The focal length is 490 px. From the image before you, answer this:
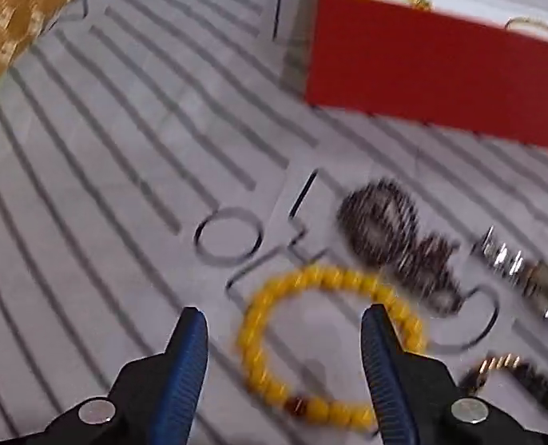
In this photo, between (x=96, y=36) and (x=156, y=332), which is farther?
(x=96, y=36)

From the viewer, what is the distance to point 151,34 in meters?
0.271

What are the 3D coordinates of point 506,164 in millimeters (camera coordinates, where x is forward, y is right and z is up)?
(226, 117, 28)

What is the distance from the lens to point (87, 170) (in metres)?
0.207

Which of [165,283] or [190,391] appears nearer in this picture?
[190,391]

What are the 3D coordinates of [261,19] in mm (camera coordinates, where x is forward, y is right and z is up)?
(287, -8, 126)

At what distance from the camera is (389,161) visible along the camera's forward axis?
222 millimetres

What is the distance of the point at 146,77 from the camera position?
24.7 cm

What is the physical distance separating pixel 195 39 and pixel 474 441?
0.845 feet

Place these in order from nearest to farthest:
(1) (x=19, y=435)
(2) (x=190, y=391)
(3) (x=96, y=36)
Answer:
(2) (x=190, y=391), (1) (x=19, y=435), (3) (x=96, y=36)

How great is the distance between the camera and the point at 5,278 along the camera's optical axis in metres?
0.173

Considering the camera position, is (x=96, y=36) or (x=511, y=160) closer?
(x=511, y=160)

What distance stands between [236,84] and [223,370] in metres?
0.150

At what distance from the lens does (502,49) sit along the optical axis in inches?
7.57

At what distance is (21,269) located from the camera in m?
0.177

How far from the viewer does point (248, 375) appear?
16.1 centimetres

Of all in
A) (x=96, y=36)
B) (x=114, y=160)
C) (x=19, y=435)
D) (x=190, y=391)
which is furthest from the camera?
(x=96, y=36)

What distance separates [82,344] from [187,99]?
13.3 centimetres

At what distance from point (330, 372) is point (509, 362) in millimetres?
69

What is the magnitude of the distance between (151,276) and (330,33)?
0.421ft

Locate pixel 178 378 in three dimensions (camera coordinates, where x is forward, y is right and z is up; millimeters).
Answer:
(93, -19, -31)

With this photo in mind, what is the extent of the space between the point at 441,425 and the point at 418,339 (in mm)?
95

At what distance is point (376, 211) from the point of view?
18.9 centimetres
